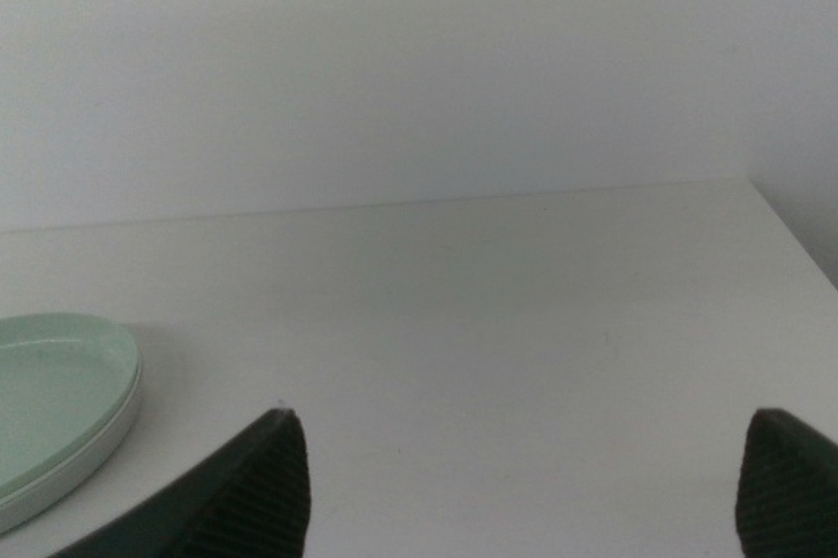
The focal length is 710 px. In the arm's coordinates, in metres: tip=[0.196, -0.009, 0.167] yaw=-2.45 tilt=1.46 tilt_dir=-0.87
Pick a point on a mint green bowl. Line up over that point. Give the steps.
Mint green bowl: pixel (59, 358)
Going straight down, the gripper lands: below the picture
Offset right in the picture ≈ -0.288 m
Offset up in the picture ≈ 0.286 m
Picture right, in the arm's axes = (cos(yaw), sin(yaw)) = (cos(-2.45), sin(-2.45)) = (-0.770, -0.638)
Picture up, in the arm's axes = (-sin(yaw), cos(yaw)) = (0.638, -0.770)
Move = offset right × picture right + offset up × picture up = -0.288 × (-0.770, -0.638) + 0.286 × (0.638, -0.770) = (0.404, -0.036) m
Target = tip + move = (0.196, -0.009) + (0.404, -0.036) = (0.600, -0.045) m
Distance to move = √(0.404² + (-0.036)²) = 0.406 m
Lined up before the move (within 0.02 m)? 0.406 ≥ 0.02, so no
